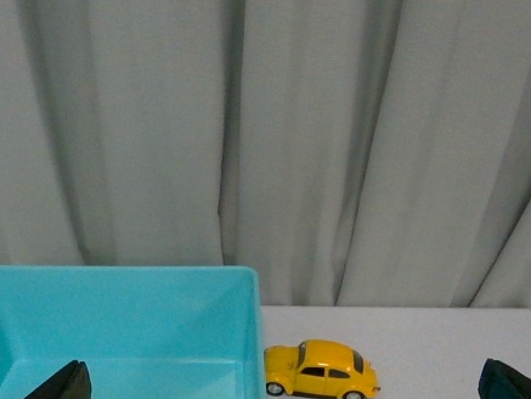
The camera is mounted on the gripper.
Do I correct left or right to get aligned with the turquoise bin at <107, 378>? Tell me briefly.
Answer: Pretty sure it's left.
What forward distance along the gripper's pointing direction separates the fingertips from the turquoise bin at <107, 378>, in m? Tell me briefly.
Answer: 0.256m or so.
